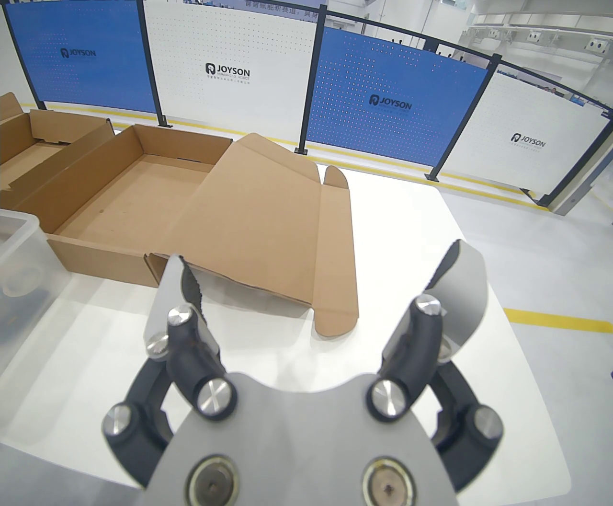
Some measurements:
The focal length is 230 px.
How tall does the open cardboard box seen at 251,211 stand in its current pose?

approximately 6.7 centimetres

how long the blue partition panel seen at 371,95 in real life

approximately 141.6 centimetres

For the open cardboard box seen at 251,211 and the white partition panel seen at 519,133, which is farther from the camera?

the white partition panel

